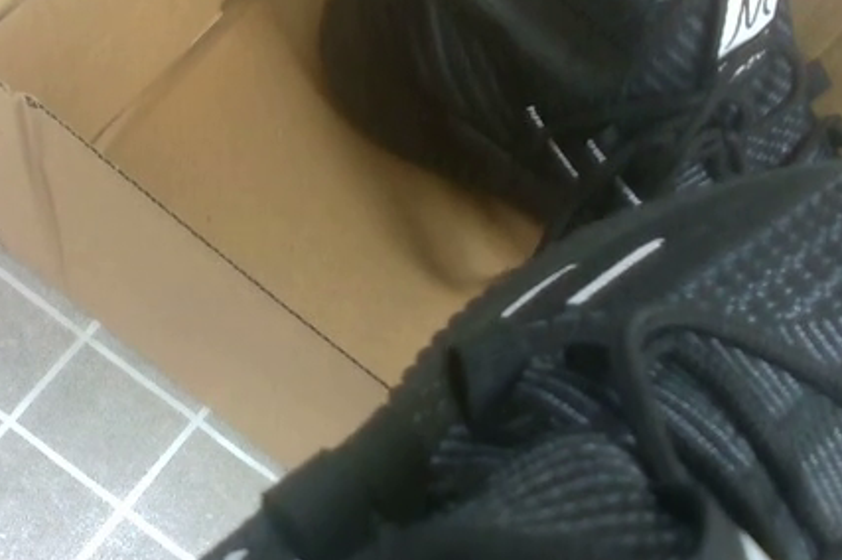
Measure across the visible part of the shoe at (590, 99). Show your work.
Actual size ≈ 15.7 cm
Endpoints: (336, 99), (811, 99)
Size in the image = 811 - 336 = 475 px
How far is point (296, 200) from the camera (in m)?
0.424
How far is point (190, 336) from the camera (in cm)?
34.3
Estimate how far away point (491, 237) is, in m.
0.426
